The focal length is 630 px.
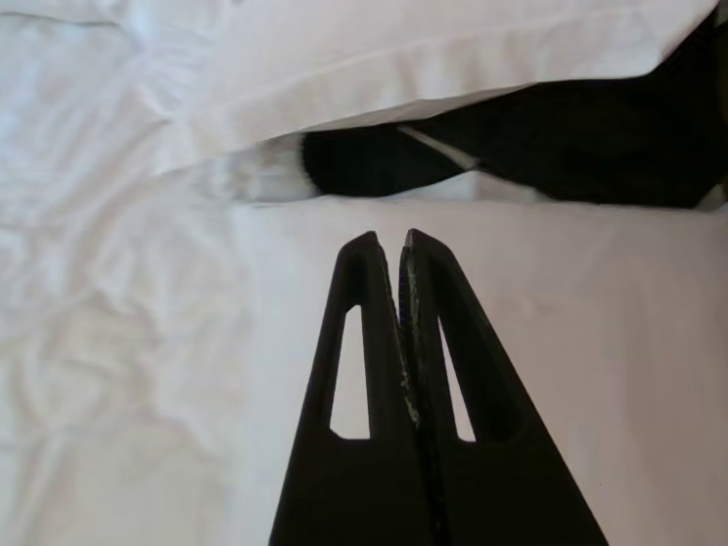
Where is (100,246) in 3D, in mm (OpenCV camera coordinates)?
(-273, -28, 642)

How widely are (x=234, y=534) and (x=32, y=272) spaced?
0.344m

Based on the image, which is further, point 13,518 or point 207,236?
point 207,236

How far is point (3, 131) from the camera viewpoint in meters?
0.750

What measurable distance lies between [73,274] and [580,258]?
0.483m

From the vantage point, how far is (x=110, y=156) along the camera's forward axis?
0.713 metres

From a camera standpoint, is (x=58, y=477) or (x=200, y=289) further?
(x=200, y=289)

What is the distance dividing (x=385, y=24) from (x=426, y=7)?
0.036 meters

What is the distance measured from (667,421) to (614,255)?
0.120 meters

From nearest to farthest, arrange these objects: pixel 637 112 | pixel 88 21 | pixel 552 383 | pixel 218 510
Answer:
pixel 552 383 < pixel 218 510 < pixel 637 112 < pixel 88 21

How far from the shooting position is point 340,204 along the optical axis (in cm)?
51.3

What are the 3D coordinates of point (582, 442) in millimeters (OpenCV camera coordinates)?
(113, 88, 326)

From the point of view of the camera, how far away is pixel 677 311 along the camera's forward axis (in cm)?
39.3

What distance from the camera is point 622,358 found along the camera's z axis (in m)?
0.360

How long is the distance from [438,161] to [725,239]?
0.856 feet

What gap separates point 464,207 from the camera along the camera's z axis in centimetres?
47.3

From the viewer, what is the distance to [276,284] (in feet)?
1.635

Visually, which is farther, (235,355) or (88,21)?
(88,21)

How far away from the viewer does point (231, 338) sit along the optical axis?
0.582m

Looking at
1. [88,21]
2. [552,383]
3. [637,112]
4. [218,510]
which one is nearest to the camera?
[552,383]

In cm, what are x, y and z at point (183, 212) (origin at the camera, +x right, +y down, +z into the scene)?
(-19.1, -6.3, 66.0)

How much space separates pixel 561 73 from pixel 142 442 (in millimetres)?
459

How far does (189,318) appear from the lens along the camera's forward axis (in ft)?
1.952
